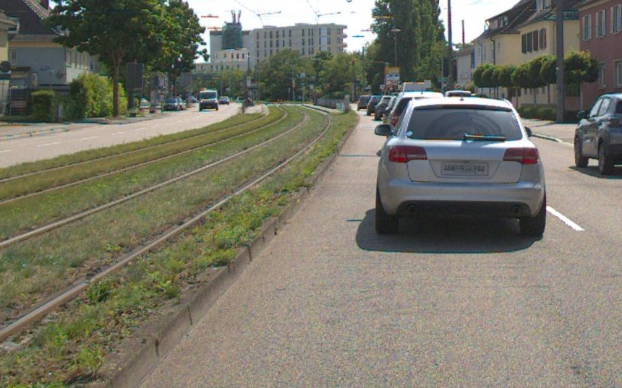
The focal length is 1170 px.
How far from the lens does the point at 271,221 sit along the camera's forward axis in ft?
42.4

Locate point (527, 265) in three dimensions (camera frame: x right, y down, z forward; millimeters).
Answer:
(1955, 624, 10504)

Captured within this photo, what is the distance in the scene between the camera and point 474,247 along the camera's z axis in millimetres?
11688

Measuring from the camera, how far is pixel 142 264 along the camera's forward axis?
1001 cm

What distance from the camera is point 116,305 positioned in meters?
8.14

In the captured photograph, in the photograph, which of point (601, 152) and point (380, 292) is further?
point (601, 152)

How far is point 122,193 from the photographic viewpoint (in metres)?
17.9

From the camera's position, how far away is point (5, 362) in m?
6.75

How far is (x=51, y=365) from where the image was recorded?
6.11 metres

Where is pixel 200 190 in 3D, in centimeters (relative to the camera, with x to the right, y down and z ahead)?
(-168, -6, 1833)

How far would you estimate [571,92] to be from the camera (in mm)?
75191

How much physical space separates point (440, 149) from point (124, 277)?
3.65 meters

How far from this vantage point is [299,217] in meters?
14.6

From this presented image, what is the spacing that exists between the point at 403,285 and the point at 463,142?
2464mm

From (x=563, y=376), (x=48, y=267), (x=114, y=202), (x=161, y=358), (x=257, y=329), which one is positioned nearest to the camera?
(x=563, y=376)

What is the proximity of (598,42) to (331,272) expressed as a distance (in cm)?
6051

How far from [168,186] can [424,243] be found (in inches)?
296

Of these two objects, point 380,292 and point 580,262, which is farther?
point 580,262

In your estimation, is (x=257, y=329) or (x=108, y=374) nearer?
(x=108, y=374)

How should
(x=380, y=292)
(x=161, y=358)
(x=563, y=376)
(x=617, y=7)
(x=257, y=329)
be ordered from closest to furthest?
(x=563, y=376)
(x=161, y=358)
(x=257, y=329)
(x=380, y=292)
(x=617, y=7)

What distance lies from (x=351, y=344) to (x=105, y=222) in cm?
712

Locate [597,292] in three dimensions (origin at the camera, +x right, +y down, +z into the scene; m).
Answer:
(2.25, 0.74, 9.09)

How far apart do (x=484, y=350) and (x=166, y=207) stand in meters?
8.67
